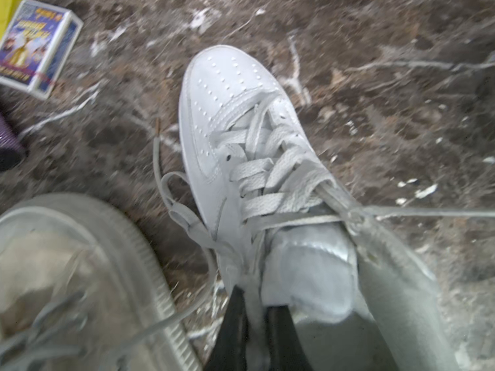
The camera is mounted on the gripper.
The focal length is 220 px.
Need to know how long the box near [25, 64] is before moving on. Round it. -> 4 in
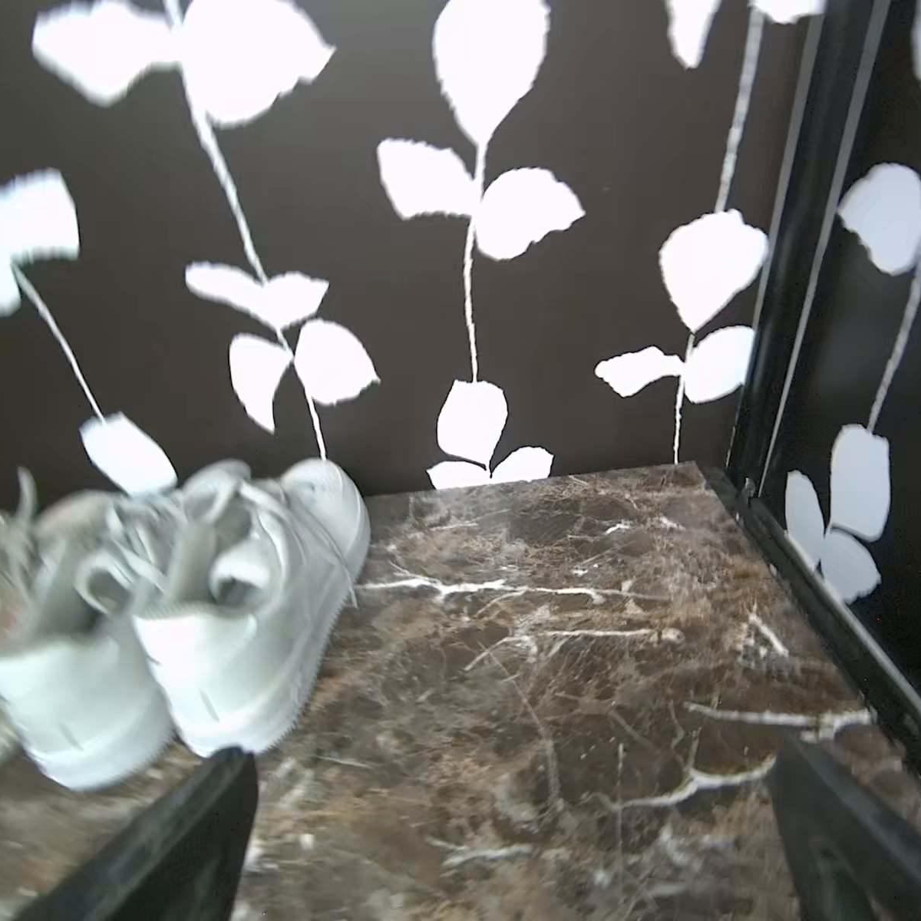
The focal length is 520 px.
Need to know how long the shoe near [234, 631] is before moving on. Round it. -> 10 in
